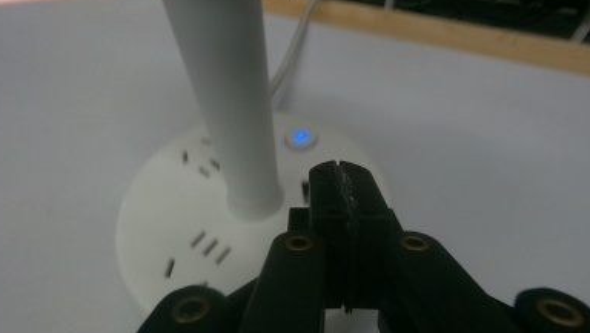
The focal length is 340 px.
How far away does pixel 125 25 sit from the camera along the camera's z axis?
1.015ft

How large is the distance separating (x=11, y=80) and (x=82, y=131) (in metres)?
0.094

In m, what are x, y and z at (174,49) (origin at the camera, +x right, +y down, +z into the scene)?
(-0.099, -0.096, 0.279)

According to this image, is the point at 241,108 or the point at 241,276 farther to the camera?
the point at 241,276

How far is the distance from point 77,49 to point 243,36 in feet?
0.887

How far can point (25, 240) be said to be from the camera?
6.48 inches

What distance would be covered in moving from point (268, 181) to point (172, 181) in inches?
1.98

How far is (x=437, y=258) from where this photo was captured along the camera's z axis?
66 mm

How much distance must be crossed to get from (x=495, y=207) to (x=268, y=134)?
0.136 m

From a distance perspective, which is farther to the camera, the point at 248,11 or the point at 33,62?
the point at 33,62

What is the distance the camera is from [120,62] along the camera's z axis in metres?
0.269

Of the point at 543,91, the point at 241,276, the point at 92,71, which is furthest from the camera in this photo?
the point at 92,71

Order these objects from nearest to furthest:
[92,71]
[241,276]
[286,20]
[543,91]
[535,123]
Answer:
[241,276], [535,123], [543,91], [92,71], [286,20]

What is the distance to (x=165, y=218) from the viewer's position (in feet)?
0.448

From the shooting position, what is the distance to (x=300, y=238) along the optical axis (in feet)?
0.241

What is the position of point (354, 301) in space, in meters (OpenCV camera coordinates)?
(0.014, 0.033, 0.079)

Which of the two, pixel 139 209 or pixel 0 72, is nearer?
pixel 139 209

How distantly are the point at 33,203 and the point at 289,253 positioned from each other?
6.97 inches

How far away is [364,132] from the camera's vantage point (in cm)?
21.3

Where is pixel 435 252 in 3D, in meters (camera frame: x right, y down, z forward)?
(0.029, 0.018, 0.067)

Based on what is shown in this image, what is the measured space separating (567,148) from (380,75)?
0.130 m

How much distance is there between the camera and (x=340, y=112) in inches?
8.87

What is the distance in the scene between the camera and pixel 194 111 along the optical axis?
0.743ft
